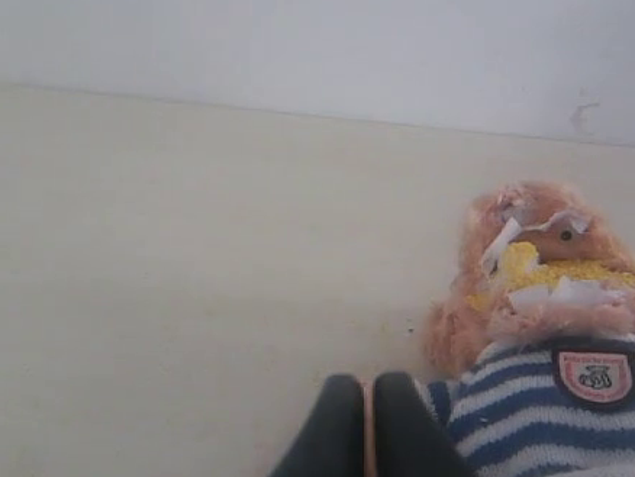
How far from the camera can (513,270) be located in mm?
327

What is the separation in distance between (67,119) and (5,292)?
0.23 m

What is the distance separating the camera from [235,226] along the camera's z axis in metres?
0.50

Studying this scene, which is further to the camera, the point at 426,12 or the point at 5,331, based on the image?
the point at 426,12

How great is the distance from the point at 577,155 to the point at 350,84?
203 mm

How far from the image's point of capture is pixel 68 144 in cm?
58.9

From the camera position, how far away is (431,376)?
0.38 metres

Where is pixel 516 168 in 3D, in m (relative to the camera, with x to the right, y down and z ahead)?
(0.162, -0.057, 0.571)

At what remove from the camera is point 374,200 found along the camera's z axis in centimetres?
52.8

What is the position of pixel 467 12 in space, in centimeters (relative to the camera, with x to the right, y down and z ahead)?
(11.9, -18.0, 56.2)

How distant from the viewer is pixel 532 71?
580 millimetres

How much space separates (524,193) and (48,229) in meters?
0.31

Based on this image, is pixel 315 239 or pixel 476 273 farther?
pixel 315 239

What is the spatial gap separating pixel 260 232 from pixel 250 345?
4.33 inches

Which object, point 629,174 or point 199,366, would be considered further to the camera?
point 629,174

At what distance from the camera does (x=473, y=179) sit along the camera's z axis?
556 millimetres

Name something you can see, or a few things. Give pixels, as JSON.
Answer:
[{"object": "teddy bear", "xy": [586, 403]}]

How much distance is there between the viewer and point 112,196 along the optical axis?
52.5 centimetres
